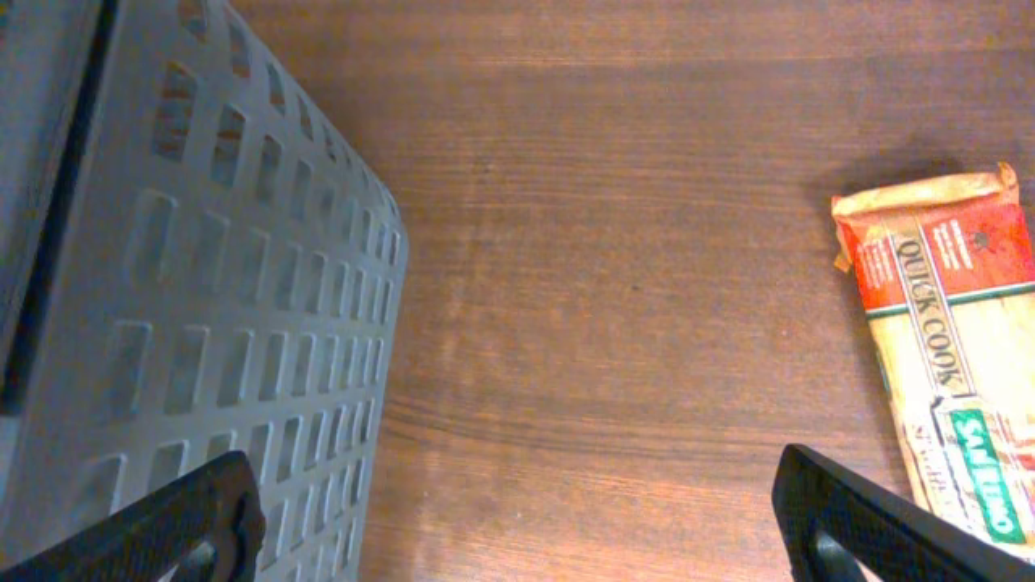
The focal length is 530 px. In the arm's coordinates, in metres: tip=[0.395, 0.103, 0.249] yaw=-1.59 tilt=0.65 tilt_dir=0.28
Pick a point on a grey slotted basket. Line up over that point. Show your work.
Grey slotted basket: at (214, 330)
Going straight down, the gripper lands at: (601, 406)
Gap right in the picture ~ -0.114 m
Gap up in the picture ~ 0.032 m
Picture right, in the arm's axes = (cos(yaw), sin(yaw)) = (cos(-1.59), sin(-1.59)) = (-0.019, -1.000)
Picture up, in the arm's axes = (-sin(yaw), cos(yaw)) = (1.000, -0.019)
Move = gap right * picture right + gap up * picture up = -0.114 * (-0.019, -1.000) + 0.032 * (1.000, -0.019) = (0.034, 0.113) m
Goal = tip + move = (0.395, 0.103) + (0.034, 0.113) = (0.429, 0.216) m
Length of the move = sqrt(0.034**2 + 0.113**2) = 0.118 m
Lined up already (within 0.02 m)? 0.118 >= 0.02, so no
